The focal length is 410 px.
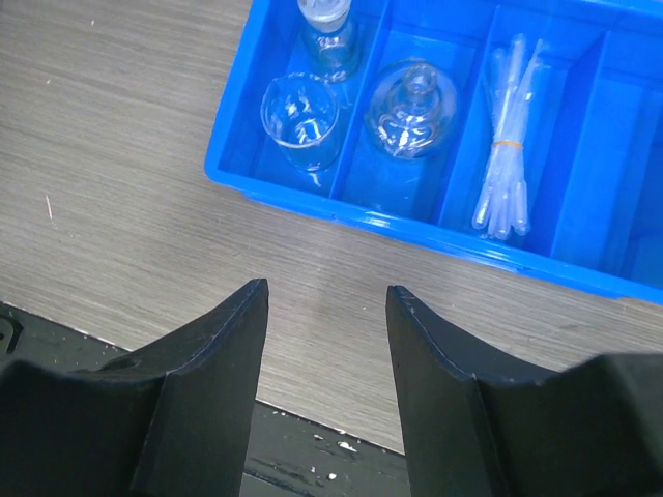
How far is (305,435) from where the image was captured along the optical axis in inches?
13.76

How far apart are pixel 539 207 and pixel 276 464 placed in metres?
0.311

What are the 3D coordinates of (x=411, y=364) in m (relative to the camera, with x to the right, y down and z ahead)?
(0.020, 0.030, 0.103)

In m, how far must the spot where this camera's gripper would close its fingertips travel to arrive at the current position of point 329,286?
0.209

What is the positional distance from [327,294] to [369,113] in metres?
0.155

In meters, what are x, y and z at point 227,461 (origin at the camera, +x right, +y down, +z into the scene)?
(-0.026, 0.052, 0.098)

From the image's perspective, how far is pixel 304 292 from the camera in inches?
14.15

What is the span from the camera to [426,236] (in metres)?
0.267

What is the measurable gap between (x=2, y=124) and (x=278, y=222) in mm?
296

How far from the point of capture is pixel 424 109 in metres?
0.292

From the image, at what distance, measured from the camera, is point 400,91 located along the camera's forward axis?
28.9 centimetres

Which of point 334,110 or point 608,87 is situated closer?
point 334,110

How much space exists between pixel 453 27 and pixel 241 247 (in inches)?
10.28

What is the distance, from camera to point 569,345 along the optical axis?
33.8 cm

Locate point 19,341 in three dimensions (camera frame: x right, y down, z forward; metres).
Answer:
(-0.295, 0.087, 0.377)

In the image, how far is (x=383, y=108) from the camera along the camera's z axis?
30.5 cm

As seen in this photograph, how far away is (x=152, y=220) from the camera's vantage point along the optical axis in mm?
376

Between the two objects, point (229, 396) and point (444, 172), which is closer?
point (229, 396)

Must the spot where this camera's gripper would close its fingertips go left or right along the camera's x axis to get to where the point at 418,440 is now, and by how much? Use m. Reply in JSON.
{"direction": "right", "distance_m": 0.023}

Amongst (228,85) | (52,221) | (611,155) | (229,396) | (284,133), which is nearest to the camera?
(229,396)

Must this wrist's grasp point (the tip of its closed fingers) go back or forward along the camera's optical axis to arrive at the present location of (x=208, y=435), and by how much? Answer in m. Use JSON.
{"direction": "back", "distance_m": 0.066}

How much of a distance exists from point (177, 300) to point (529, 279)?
31.1cm

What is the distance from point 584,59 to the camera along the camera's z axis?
0.319 metres

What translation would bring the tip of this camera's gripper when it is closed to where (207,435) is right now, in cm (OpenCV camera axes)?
(-2.3, 2.0, -6.7)

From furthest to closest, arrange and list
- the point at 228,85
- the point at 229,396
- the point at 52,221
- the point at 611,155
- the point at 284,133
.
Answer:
the point at 52,221, the point at 611,155, the point at 284,133, the point at 228,85, the point at 229,396

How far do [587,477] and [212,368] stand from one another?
0.069 metres

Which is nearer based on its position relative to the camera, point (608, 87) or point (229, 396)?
point (229, 396)
